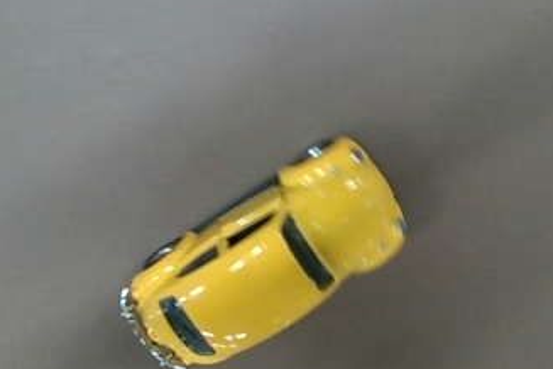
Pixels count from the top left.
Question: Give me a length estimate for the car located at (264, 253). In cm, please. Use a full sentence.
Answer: The maximum extent of the car located at (264, 253) is roughly 11.2cm.

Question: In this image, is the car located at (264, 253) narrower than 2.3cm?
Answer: no

